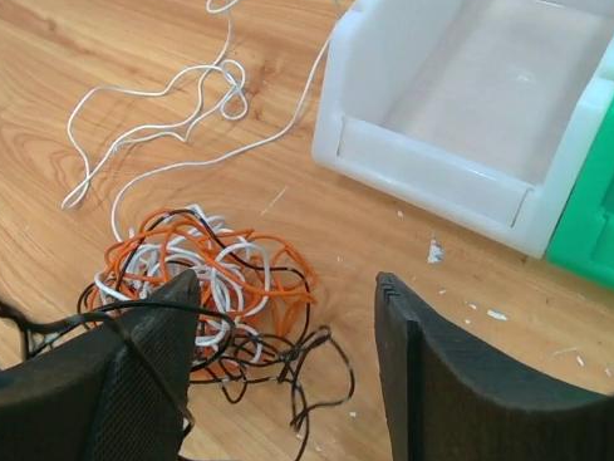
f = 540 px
(1) What is the depth value of the spot at [88, 158]? Answer in inches. A rough figure will do. Format: JSON
Solution: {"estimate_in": 14}
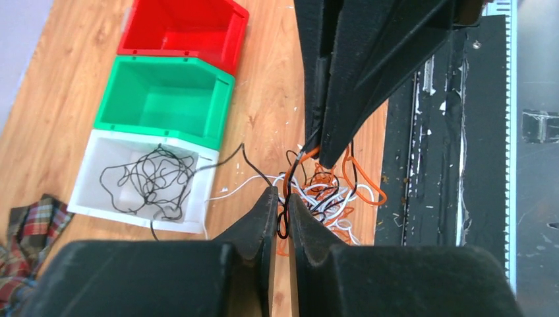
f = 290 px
(2) What is the depth value of the spot at [74, 111]? Answer in inches. A rough figure will do. Format: JSON
Solution: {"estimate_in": 21}
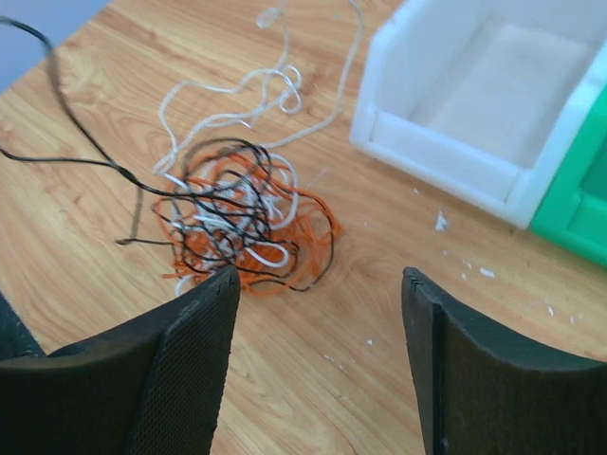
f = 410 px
(3) What is the depth value of the spot at [382, 131]? Answer in inches. A rough figure will do. Format: JSON
Solution: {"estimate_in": 10}
